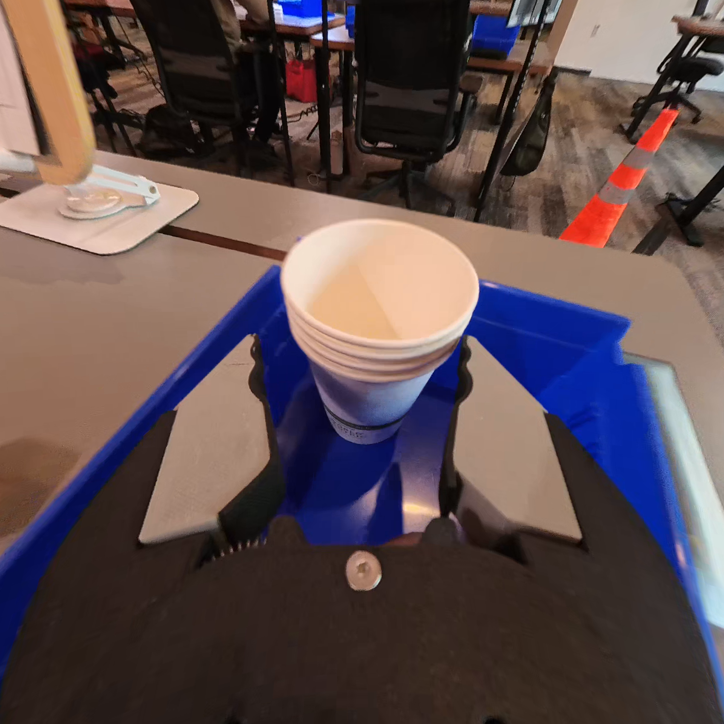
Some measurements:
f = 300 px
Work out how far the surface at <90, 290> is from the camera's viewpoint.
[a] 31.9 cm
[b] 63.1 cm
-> a
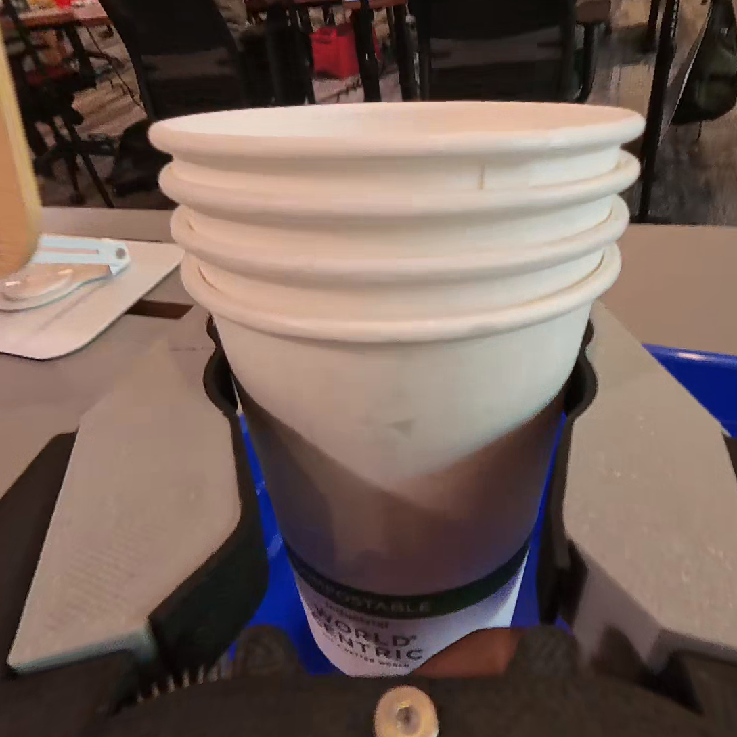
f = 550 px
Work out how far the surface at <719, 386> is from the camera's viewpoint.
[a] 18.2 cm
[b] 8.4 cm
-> a
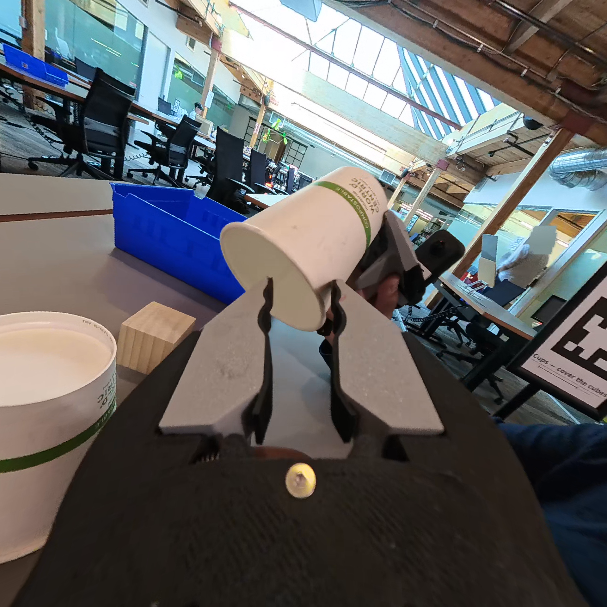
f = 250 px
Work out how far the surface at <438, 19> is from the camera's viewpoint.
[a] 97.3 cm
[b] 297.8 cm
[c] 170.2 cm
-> b
